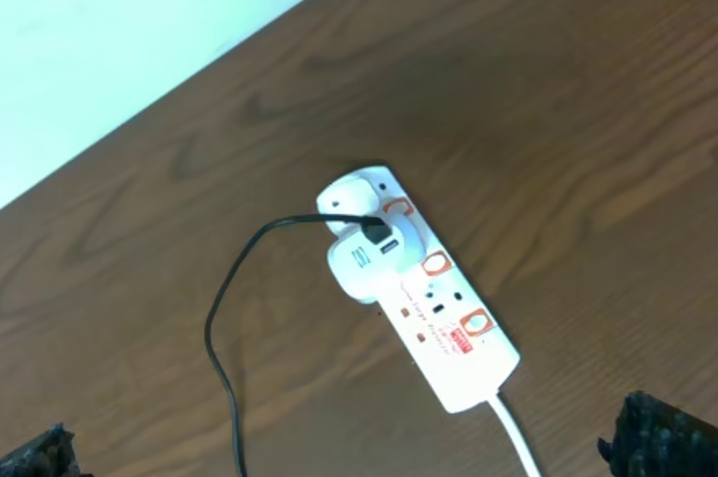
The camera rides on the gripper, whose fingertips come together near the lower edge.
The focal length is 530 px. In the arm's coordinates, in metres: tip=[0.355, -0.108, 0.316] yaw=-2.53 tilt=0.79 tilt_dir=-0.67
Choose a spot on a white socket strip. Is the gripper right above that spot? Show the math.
White socket strip: pixel (447, 325)
Where the gripper would land: (446, 447)
Offset right in the picture ≈ 0.007 m
Offset up in the picture ≈ 0.085 m
Picture right, in the arm's axes = (cos(yaw), sin(yaw)) = (cos(-2.53), sin(-2.53)) = (-0.819, -0.574)
Picture up, in the arm's axes = (-sin(yaw), cos(yaw)) = (0.574, -0.819)
Move = offset right · picture right + offset up · picture up = 0.007 · (-0.819, -0.574) + 0.085 · (0.574, -0.819) = (0.043, -0.074) m
Target = tip + move = (0.355, -0.108) + (0.043, -0.074) = (0.398, -0.182) m
Distance to move = √(0.043² + (-0.074)²) = 0.086 m
Lined up (within 0.02 m)? 0.086 ≥ 0.02, so no
